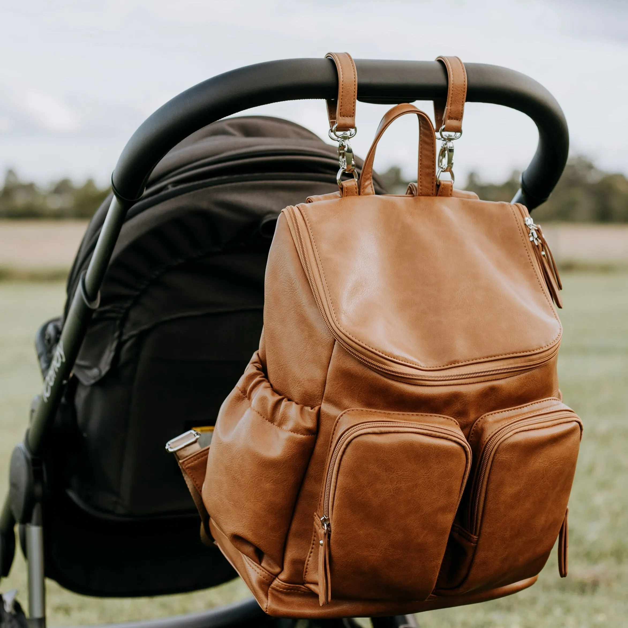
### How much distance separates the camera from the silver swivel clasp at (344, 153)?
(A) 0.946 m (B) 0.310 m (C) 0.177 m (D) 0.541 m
A

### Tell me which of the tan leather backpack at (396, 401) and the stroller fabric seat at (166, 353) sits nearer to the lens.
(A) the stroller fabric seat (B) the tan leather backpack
B

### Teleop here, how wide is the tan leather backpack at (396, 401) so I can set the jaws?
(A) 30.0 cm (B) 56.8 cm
A

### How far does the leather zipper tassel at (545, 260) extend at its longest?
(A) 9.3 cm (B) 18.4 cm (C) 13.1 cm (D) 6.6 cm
A

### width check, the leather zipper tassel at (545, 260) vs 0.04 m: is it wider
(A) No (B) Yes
A

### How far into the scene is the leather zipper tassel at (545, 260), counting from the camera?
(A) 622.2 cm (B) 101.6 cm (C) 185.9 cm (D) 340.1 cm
B

